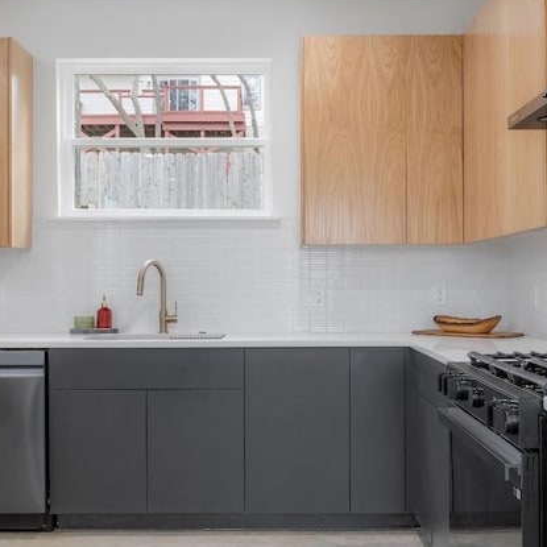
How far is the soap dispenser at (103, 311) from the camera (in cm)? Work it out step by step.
Opposite edges: (104, 296), (104, 329)
Real span ≈ 17.1 cm
Span in the image = 329 - 296 = 33 px
Focal length ≈ 730 px
Distance from the camera = focal length * real span / span in the image = 730 * 17.1 / 33 = 378.3 cm
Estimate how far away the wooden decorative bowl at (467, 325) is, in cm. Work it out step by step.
Opposite edges: (433, 319), (501, 319)
Real span ≈ 33.2 cm
Span in the image = 501 - 433 = 68 px
Distance from the camera = focal length * real span / span in the image = 730 * 33.2 / 68 = 356.4 cm
